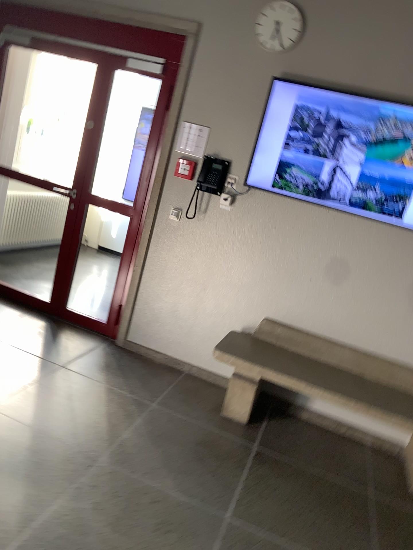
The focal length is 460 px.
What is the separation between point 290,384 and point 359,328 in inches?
28.1

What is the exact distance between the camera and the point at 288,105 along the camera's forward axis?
3.03m

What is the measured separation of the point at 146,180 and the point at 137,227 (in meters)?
0.36

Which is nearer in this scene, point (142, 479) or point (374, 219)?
point (142, 479)

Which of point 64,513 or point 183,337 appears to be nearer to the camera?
point 64,513

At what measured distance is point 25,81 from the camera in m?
4.41

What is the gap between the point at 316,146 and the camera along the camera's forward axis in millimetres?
3012

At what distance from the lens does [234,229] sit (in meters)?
3.32

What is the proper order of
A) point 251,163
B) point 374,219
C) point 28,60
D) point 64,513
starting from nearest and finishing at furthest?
point 64,513 → point 374,219 → point 251,163 → point 28,60

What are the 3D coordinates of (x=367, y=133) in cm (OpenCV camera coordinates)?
(101, -89, 291)

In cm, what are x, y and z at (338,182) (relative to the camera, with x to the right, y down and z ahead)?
(85, -59, 300)

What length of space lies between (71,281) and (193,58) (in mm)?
2132

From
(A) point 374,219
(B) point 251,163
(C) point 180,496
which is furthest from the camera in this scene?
(B) point 251,163

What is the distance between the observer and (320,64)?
9.88 ft

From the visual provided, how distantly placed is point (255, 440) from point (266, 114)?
2144mm

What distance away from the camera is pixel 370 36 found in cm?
290

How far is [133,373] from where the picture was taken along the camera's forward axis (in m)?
3.30

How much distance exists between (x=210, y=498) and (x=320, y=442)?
3.64ft

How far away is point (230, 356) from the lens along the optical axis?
2943 mm

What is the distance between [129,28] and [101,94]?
1.69ft

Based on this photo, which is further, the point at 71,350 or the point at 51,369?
the point at 71,350

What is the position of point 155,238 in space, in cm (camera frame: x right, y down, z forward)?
(-40, -27, 351)

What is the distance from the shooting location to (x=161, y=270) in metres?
3.53
